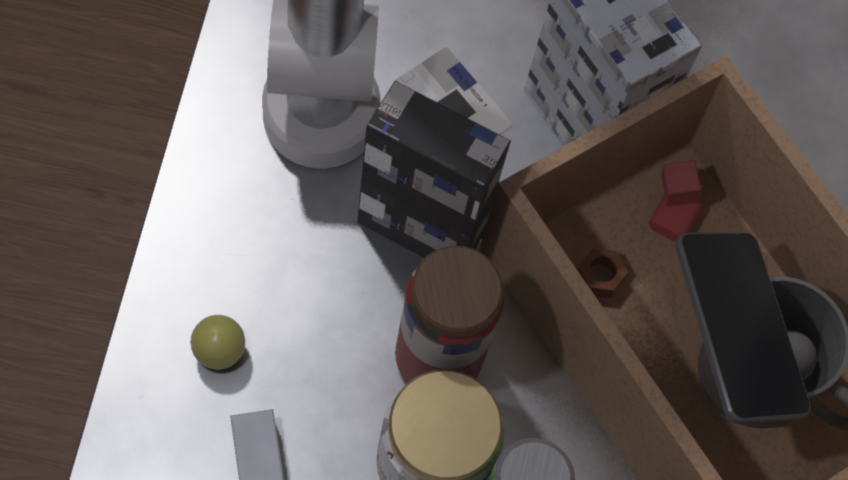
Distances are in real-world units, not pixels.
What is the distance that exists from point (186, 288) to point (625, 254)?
1.098ft

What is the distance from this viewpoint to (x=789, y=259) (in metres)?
1.22

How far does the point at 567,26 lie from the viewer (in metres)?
1.15

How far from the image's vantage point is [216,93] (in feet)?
4.14

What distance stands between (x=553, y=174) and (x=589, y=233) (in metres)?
0.11

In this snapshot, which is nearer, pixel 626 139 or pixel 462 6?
pixel 626 139

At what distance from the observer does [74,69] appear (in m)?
2.27

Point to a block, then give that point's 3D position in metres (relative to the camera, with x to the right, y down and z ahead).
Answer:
[681,183], at (0.194, -0.043, 1.209)

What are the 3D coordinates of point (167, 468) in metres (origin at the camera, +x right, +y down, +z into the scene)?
(-0.183, 0.163, 1.149)

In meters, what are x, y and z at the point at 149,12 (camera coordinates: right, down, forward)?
(-0.395, -0.327, 2.310)

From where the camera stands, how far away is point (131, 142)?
223.3 cm

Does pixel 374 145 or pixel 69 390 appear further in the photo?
pixel 69 390

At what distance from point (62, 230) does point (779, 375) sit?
130.6 centimetres

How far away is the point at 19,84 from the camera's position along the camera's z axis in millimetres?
2253

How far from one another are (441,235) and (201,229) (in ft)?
0.62

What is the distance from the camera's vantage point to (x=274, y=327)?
46.99 inches

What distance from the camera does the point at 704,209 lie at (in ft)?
4.11

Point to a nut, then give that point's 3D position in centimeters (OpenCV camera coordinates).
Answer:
[606,260], at (13.9, 1.6, 121.9)

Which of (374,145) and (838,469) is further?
(838,469)
